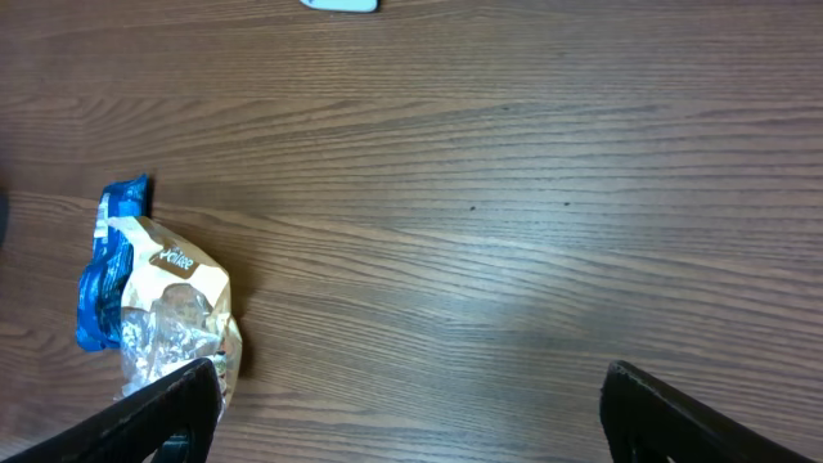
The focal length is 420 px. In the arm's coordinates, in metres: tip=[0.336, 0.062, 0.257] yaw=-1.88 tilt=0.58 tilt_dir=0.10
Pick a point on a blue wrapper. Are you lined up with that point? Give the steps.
Blue wrapper: pixel (104, 278)
Going straight down, the gripper lands at: (488, 302)
Gap right in the picture ~ -0.382 m
Gap up in the picture ~ 0.016 m
Picture right, in the arm's axes = (cos(yaw), sin(yaw)) = (cos(-1.88), sin(-1.88)) = (-0.304, -0.953)
Picture up, in the arm's axes = (-sin(yaw), cos(yaw)) = (0.953, -0.304)
Move = gap right * picture right + gap up * picture up = -0.382 * (-0.304, -0.953) + 0.016 * (0.953, -0.304) = (0.131, 0.359) m
New position = tip + move = (0.336, 0.062) + (0.131, 0.359) = (0.467, 0.421) m
Length of the move = sqrt(0.131**2 + 0.359**2) = 0.382 m
Lined up (within 0.02 m)? 0.382 >= 0.02, so no
